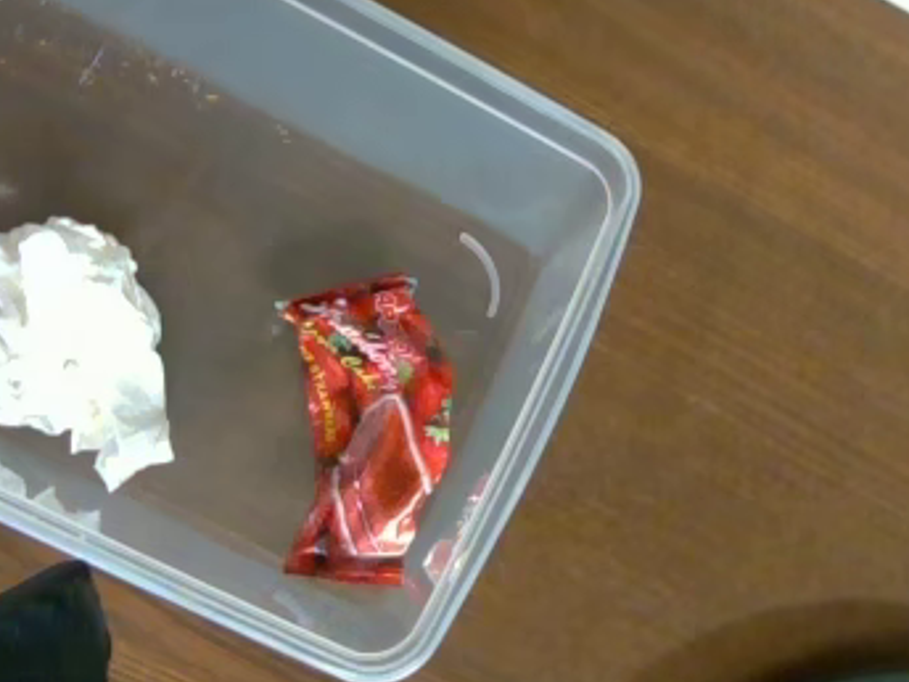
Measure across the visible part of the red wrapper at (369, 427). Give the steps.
Actual span ≈ 10.9 cm
Edge pixels: (368, 284), (371, 583)
Span in pixels = sqrt((371 - 368)^2 + (583 - 284)^2) = 299 px
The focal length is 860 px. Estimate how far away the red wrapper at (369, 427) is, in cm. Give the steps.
Depth = focal length * actual span / span in pixels = 860 * 10.9 / 299 = 31.4 cm
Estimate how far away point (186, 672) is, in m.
0.309
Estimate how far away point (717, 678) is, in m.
0.349
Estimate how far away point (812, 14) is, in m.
0.443
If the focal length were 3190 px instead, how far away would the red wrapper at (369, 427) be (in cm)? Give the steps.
Depth = focal length * actual span / span in pixels = 3190 * 10.9 / 299 = 116.3 cm
